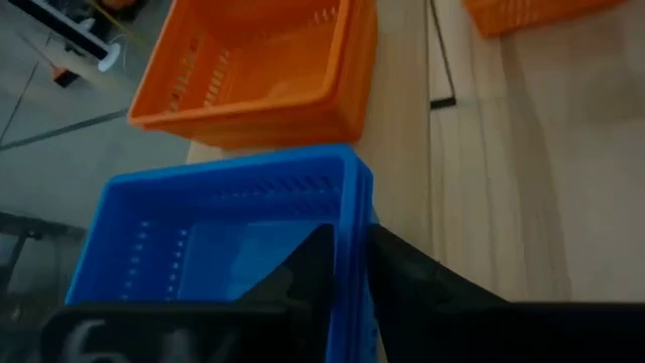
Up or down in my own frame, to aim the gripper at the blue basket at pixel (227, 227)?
down

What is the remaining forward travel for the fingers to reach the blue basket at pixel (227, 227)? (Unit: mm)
72 millimeters

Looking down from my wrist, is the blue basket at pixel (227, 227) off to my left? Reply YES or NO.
YES

